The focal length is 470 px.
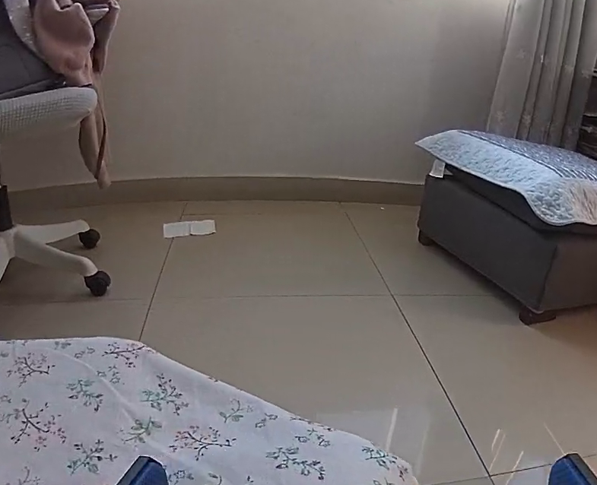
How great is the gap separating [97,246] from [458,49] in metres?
1.454

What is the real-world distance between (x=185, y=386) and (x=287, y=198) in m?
1.401

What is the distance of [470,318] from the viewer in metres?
1.055

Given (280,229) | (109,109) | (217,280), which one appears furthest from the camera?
(109,109)

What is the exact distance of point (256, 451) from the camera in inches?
13.80

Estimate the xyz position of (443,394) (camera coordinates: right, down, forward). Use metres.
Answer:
(0.266, 0.276, 0.801)

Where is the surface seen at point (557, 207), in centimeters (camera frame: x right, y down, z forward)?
(54.9, -9.6, 90.2)

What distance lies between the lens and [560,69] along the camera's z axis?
1430 mm

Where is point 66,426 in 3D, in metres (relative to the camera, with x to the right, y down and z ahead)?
(-0.209, 0.149, 0.353)

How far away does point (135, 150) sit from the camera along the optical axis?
1700 mm

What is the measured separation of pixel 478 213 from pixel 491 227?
0.192ft

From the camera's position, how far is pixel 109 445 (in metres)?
0.340

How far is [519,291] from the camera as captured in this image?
1.066 metres

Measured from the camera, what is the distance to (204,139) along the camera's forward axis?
1.718m

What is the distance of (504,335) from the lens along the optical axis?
0.994 meters

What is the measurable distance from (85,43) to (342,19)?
0.982 metres

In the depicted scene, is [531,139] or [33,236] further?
[531,139]

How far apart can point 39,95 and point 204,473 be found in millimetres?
861

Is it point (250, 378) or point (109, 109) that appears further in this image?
point (109, 109)

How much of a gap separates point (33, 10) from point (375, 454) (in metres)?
1.157

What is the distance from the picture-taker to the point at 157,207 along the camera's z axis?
1677 millimetres

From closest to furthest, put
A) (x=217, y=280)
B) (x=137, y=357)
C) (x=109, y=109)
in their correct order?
(x=137, y=357), (x=217, y=280), (x=109, y=109)

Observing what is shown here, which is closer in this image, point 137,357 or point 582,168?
point 137,357
